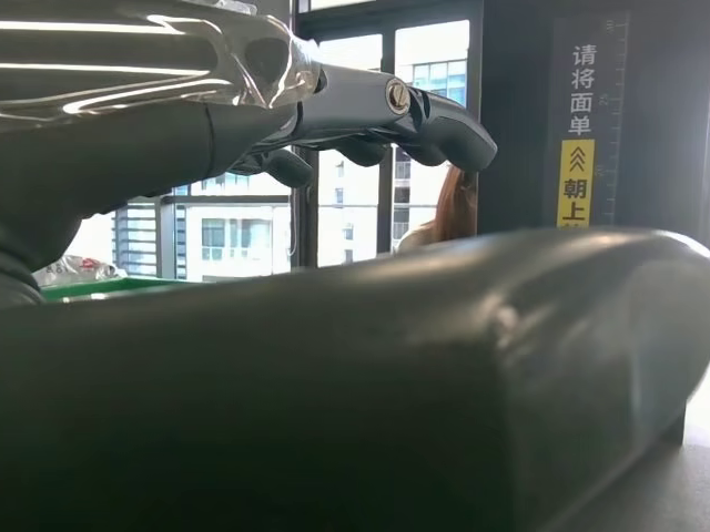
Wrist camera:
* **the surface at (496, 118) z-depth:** 33.6 cm
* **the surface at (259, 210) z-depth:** 263.9 cm
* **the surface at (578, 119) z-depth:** 31.2 cm
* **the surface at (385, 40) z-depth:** 190.7 cm
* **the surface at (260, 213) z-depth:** 263.8 cm
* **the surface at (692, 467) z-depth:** 28.5 cm
